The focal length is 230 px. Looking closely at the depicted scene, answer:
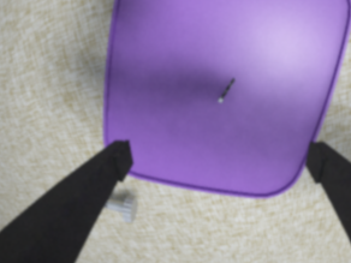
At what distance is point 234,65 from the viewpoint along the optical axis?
0.681 feet

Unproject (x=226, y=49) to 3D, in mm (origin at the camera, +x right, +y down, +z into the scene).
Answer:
(48, -78, 202)

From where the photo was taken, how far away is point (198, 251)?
1.153 ft

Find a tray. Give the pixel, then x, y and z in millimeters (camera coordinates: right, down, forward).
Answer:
(212, 37), at (33, -89, 199)

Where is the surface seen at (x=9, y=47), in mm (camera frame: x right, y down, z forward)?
(-238, -102, 244)

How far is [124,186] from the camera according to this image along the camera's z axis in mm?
304

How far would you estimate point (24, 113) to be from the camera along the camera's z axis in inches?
11.18

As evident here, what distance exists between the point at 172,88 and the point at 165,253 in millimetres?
299

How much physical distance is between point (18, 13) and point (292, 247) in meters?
0.553

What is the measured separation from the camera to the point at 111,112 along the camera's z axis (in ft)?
0.829

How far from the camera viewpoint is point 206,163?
0.263 m

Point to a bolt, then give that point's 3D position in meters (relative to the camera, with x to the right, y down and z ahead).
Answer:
[226, 90], at (0.050, -0.040, 0.216)

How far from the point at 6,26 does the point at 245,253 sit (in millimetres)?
507

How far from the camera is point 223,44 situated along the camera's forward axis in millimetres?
200

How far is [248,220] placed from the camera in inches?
11.89
